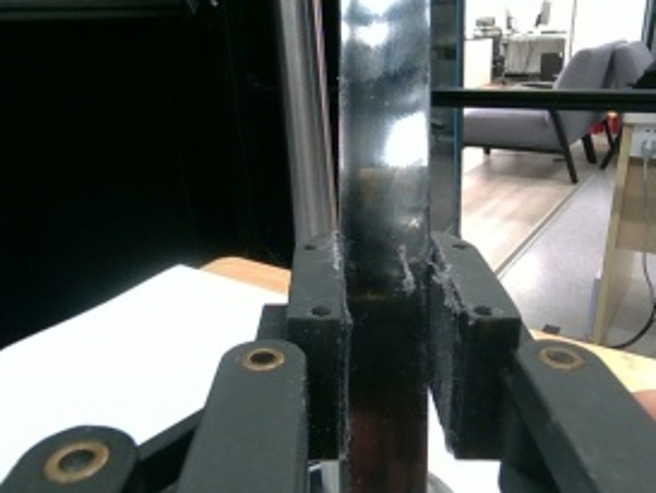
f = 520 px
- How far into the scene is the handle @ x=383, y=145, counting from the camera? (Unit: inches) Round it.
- Approx. 4 inches.
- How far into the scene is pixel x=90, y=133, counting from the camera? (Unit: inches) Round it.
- Approx. 49 inches.
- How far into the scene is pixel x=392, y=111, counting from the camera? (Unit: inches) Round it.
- Approx. 4 inches.
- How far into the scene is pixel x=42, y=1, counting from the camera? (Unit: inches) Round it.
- Approx. 44 inches.
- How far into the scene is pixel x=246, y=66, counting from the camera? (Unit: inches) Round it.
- Approx. 59 inches.
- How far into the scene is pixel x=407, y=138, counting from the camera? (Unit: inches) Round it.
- Approx. 4 inches.
